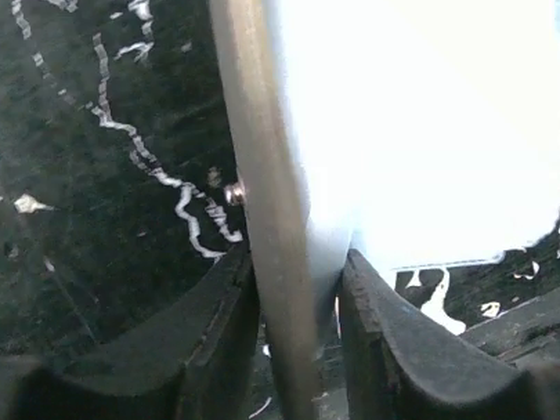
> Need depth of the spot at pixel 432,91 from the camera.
14.7 centimeters
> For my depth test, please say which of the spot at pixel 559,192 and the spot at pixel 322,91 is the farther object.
the spot at pixel 559,192
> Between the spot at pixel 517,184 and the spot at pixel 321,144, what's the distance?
6.2 centimeters
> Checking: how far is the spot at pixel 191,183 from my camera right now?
15.3 centimeters
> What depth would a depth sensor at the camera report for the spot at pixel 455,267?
18.3 centimeters
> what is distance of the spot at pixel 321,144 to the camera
14.5 centimeters
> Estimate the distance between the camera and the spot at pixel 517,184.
16.7 centimeters
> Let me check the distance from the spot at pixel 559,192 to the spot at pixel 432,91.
6.0 centimeters
